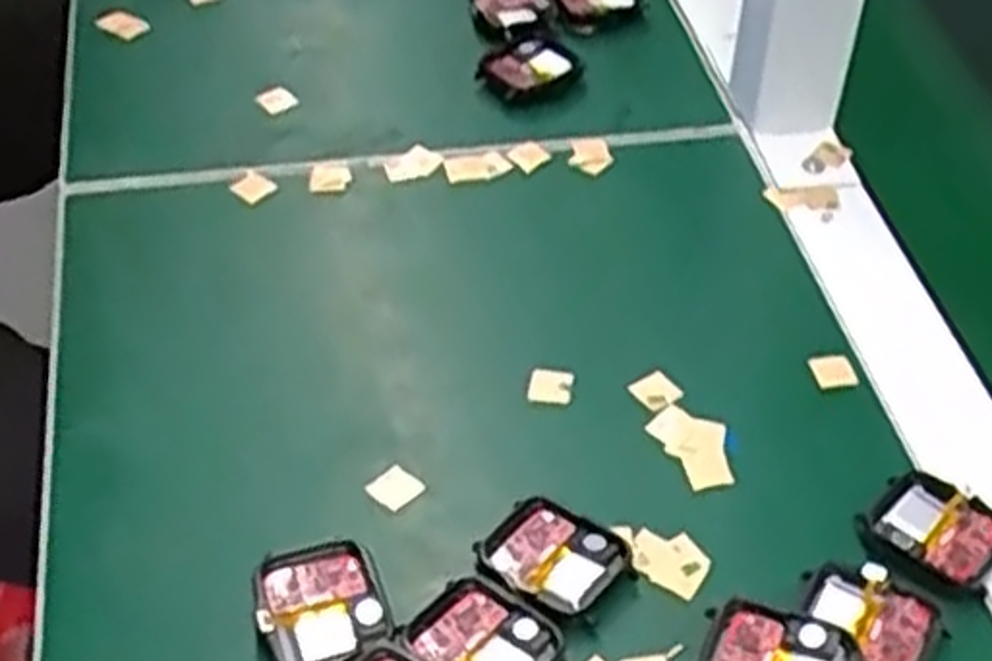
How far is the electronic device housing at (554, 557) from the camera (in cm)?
41.6
